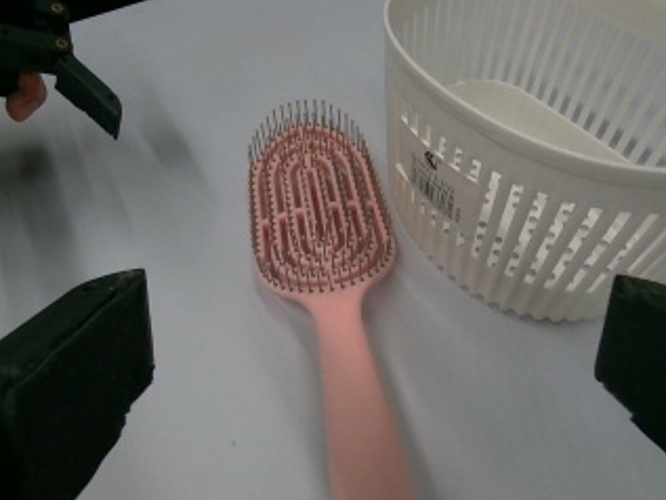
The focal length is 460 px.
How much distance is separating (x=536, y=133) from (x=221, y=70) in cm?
23.4

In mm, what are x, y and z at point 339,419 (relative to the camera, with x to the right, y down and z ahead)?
(2, 61, 166)

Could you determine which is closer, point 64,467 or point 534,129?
point 64,467

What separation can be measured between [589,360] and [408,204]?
10.3cm

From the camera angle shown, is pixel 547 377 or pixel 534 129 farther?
pixel 534 129

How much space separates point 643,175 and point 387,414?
4.42 inches

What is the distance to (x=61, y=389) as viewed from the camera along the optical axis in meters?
0.061

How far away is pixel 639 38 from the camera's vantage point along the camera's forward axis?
193mm

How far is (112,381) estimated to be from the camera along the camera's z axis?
0.073 m

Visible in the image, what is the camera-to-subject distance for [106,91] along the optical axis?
233mm

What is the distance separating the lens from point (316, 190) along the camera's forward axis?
0.250 m

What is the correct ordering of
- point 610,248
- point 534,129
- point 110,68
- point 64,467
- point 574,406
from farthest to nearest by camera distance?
point 110,68, point 534,129, point 574,406, point 610,248, point 64,467

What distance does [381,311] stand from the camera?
0.715 feet

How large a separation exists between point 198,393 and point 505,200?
0.492 ft

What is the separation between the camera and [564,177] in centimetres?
13.6

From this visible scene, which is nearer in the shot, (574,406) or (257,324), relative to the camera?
(574,406)

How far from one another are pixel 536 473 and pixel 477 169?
0.382 feet

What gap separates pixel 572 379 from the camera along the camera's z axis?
192 millimetres

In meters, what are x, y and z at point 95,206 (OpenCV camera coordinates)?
(-0.144, -0.026, 0.275)

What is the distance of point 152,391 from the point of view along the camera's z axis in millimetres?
203

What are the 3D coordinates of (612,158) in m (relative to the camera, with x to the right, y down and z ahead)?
(0.139, -0.046, 0.228)

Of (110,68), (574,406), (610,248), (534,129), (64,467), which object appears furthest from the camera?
(110,68)
